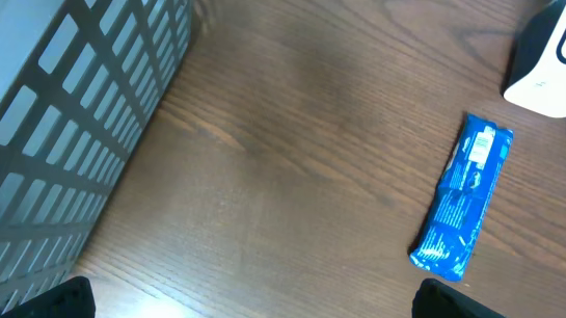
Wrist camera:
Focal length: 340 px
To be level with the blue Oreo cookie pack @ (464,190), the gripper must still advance 25.7 cm.
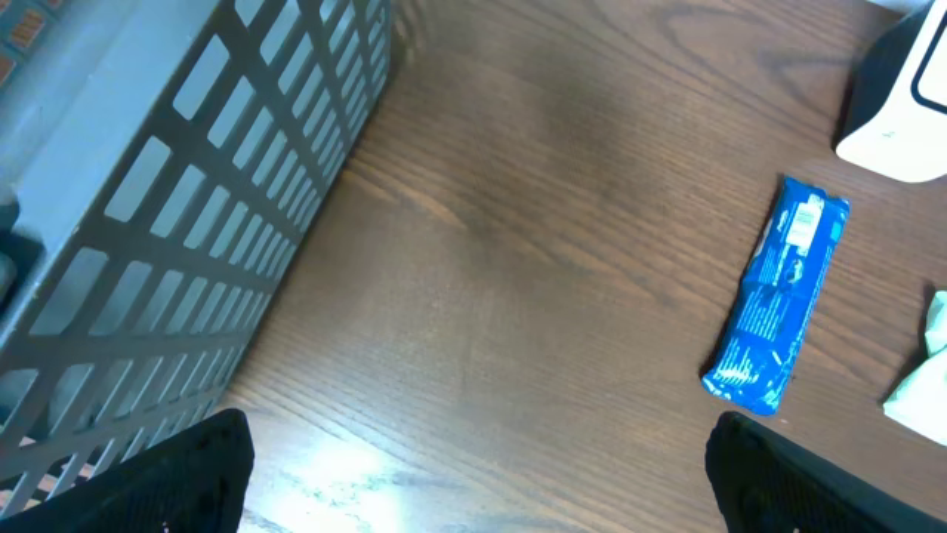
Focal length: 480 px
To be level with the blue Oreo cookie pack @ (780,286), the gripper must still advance 25.7 cm.
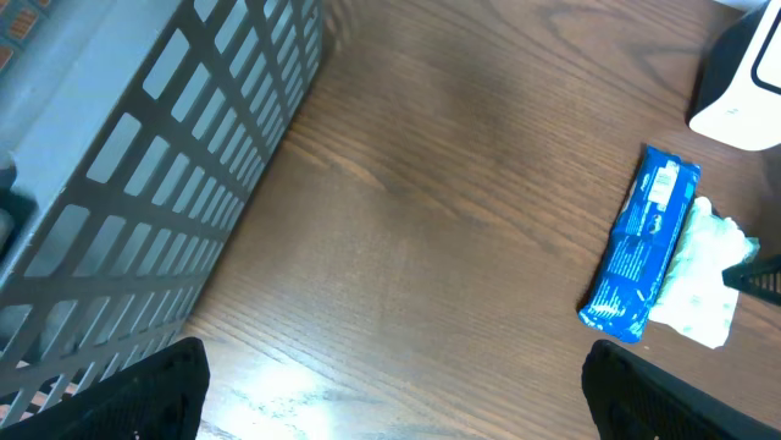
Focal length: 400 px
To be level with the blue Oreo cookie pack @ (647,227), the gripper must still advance 26.3 cm.
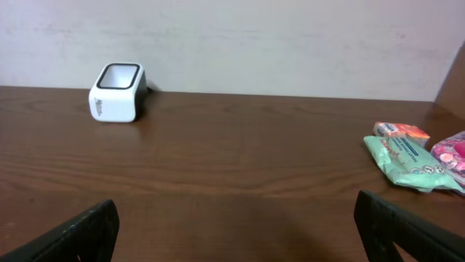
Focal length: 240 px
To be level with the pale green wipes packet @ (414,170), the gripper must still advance 20.2 cm.
